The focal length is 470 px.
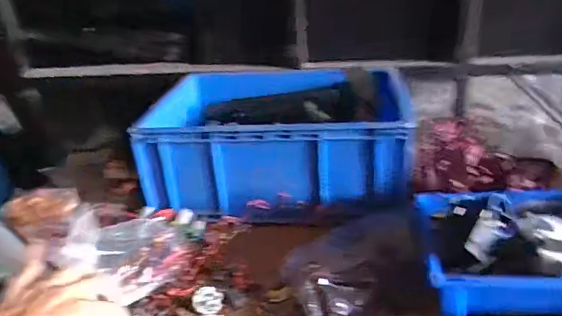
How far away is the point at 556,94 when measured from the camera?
4.401 ft

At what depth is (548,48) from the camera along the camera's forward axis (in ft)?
3.546

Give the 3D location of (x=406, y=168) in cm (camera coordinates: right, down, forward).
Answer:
(21.0, 1.7, 79.0)

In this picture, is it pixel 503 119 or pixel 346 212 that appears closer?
pixel 346 212

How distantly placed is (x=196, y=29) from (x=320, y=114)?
21.68 inches

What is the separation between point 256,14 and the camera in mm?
1160

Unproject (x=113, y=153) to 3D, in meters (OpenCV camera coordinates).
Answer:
(-0.383, -0.010, 1.082)

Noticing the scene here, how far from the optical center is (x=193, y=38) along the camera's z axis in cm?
128.3

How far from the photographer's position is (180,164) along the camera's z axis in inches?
32.94

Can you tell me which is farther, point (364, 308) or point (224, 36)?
point (224, 36)

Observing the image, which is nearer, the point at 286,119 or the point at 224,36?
the point at 286,119

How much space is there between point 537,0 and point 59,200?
1.083 meters

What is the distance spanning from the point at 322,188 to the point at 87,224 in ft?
1.221

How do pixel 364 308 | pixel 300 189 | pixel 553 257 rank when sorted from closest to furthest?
pixel 553 257 → pixel 364 308 → pixel 300 189

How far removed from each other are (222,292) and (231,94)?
514 millimetres

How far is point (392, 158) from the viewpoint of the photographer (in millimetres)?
781

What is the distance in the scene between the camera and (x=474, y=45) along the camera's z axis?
1.105 metres

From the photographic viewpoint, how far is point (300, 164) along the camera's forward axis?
798 millimetres

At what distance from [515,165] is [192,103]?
0.654m

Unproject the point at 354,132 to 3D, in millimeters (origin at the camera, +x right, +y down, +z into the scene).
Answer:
(121, -41, 775)

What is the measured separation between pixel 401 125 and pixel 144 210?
0.474 metres

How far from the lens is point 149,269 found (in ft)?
2.186

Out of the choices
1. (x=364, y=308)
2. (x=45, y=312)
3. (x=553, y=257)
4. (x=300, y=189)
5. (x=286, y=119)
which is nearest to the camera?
(x=45, y=312)
